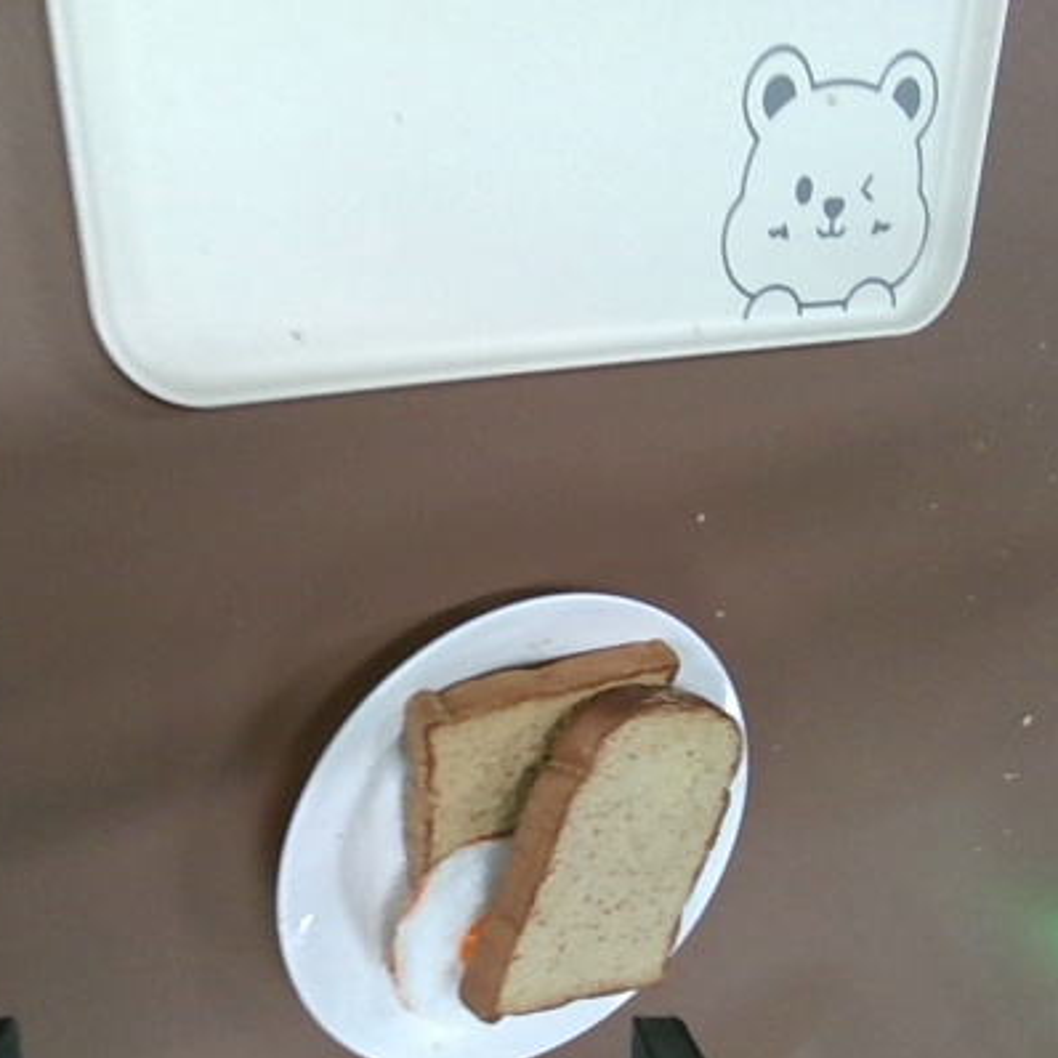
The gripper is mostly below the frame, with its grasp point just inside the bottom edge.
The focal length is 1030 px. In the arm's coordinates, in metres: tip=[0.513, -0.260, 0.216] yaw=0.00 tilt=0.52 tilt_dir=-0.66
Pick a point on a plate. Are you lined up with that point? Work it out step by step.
Plate: pixel (346, 862)
Spot straight below the gripper: (95, 610)
Error right in the picture ~ 0.080 m
Error up in the picture ~ -0.115 m
Picture right, in the arm's axes = (cos(yaw), sin(yaw)) = (cos(0.00), sin(0.00)) = (1.000, 0.000)
Picture up, in the arm's axes = (-sin(yaw), cos(yaw)) = (0.000, 1.000)
Move = error right * picture right + error up * picture up = 0.080 * (1.000, 0.000) + (-0.115) * (0.000, 1.000) = (0.080, -0.115) m
New position = tip + move = (0.513, -0.260) + (0.080, -0.115) = (0.593, -0.375) m
Length of the move = sqrt(0.080**2 + (-0.115)**2) = 0.140 m
Lined up (within 0.02 m)? 0.140 >= 0.02, so no
